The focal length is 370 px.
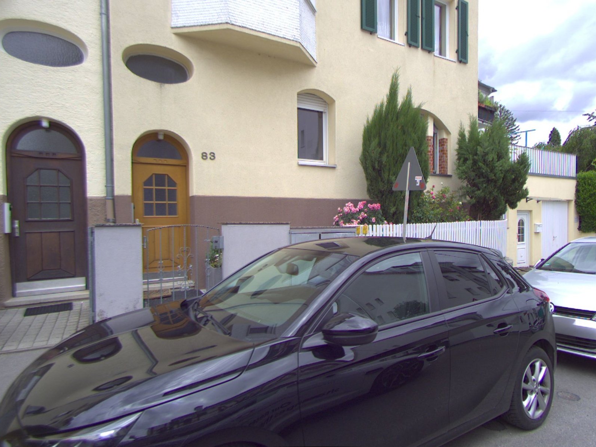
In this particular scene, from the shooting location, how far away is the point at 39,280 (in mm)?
6191

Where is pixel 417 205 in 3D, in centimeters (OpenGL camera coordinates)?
(264, 37, -791)

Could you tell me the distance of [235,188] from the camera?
7337 mm

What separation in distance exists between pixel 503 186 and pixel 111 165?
29.5 feet

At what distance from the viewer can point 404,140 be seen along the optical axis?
7.68m

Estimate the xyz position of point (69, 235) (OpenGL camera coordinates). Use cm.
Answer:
(-381, -19, -638)

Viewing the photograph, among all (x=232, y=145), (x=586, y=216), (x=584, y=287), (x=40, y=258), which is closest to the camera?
(x=584, y=287)

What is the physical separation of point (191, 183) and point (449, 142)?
733 cm

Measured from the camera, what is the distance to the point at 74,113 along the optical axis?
614cm

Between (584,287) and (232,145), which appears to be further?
(232,145)

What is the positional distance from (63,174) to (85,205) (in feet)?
2.22

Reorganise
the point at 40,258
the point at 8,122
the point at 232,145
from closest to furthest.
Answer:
the point at 8,122 → the point at 40,258 → the point at 232,145

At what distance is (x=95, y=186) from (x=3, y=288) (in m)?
1.94

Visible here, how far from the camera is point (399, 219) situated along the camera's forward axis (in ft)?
25.3

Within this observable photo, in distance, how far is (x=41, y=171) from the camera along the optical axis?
6215 millimetres

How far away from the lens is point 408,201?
306 inches

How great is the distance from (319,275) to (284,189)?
457 cm

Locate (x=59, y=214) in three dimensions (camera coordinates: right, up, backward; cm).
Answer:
(-394, 14, -632)

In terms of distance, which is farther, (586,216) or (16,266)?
(586,216)

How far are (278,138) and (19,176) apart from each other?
4433 millimetres

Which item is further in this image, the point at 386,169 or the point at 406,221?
the point at 386,169

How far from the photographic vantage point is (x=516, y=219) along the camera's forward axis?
42.5 feet

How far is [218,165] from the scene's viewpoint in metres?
7.17
